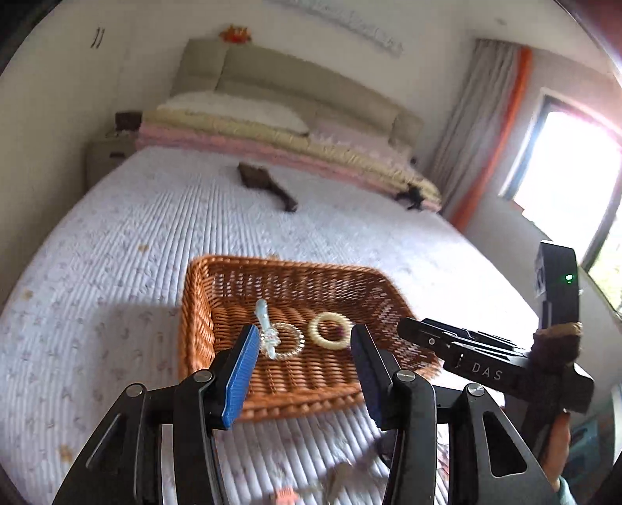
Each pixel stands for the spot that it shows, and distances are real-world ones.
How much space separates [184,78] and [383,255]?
152.4cm

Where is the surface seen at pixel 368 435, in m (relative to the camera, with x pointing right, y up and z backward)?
(0.065, -0.200, -0.205)

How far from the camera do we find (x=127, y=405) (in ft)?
0.162

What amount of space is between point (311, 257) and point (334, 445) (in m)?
0.337

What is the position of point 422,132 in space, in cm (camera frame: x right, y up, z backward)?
(101.9, 111.7, -186.7)

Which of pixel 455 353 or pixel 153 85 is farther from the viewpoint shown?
pixel 153 85

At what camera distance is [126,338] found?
0.197 metres

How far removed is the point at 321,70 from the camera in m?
1.295

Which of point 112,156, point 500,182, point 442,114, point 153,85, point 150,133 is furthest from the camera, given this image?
point 442,114

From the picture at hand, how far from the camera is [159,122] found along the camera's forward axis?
2.455 ft

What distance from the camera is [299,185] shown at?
2.724ft

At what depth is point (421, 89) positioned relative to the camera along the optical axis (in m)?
1.604

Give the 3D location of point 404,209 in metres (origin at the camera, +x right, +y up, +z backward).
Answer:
(0.477, 0.222, -1.160)

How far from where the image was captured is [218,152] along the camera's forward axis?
2.888ft

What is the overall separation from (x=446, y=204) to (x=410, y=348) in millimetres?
2073

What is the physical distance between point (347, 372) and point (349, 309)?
11.4 centimetres

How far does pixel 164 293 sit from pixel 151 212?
0.224 meters

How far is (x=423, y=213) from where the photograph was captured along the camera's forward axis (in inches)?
51.82

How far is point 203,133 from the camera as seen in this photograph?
33.03 inches

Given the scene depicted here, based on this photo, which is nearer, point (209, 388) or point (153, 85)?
point (209, 388)

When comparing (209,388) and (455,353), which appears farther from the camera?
(455,353)

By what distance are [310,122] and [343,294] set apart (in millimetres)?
1074

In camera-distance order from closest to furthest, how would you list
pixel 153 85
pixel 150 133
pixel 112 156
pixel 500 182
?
pixel 150 133, pixel 112 156, pixel 153 85, pixel 500 182
